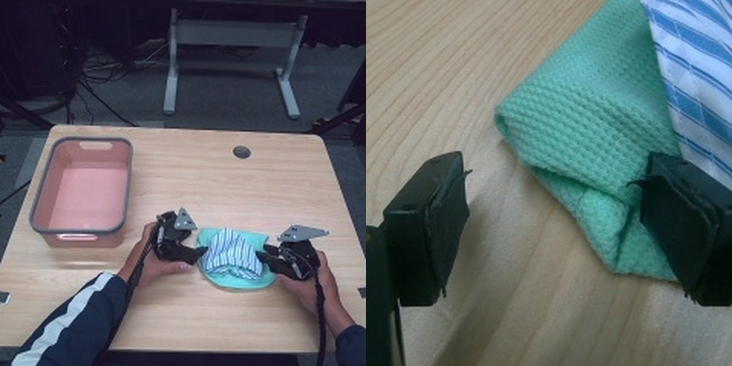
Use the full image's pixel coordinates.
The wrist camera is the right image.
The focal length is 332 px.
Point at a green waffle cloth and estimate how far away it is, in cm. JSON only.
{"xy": [583, 153], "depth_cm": 9.0}
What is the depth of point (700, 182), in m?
0.076
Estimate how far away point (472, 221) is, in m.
0.107
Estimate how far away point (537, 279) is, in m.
0.099
